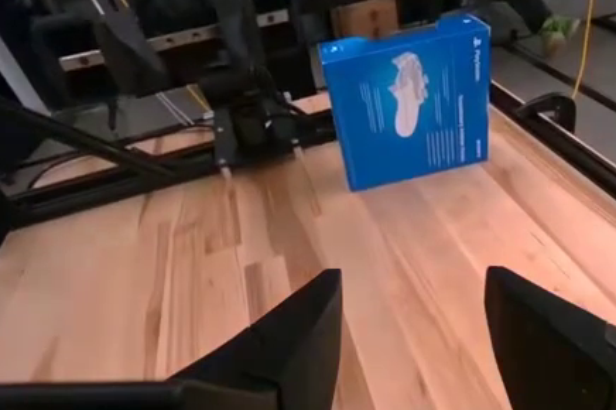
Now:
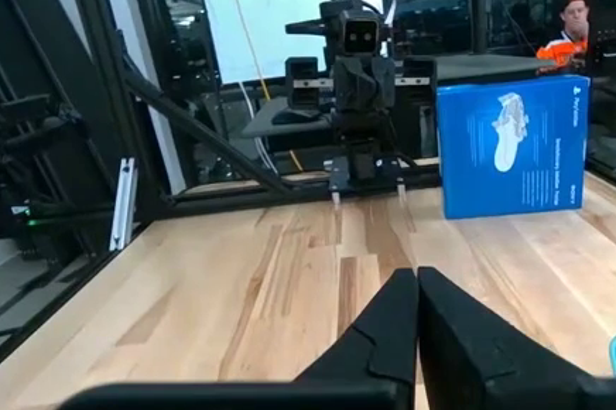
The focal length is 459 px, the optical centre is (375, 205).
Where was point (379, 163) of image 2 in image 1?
[268, 124]
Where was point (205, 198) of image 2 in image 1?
[67, 193]
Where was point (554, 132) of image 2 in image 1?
[456, 88]
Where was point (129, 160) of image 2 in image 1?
out of view
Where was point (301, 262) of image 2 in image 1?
[201, 278]
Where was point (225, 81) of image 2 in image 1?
out of view
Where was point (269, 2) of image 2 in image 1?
out of view
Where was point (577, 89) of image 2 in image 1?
[477, 41]
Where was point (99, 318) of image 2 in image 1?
out of view
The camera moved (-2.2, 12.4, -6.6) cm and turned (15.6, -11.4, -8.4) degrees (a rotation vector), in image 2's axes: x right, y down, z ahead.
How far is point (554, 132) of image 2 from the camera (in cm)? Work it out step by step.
Same point in image 1: (456, 88)
Lens distortion: small
Without the rotation = (456, 88) rotated by (-15.6, 11.4, 8.4) degrees = (559, 233)
Parallax in y = 233 - 132 = 101 px
Pixels from centre = 233 - 205 = 28 px
Depth = (focal length * move down - pixels from centre * move ahead) / parallax = (459 * 12.4 - 28 * (-6.6)) / 101 = (5691.6 - (-184.8)) / 101 = 5876.4 / 101 = 58.2 cm
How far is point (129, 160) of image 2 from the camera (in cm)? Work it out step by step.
Same point in image 1: out of view, so can't triangulate
Depth ~ 71.3 cm
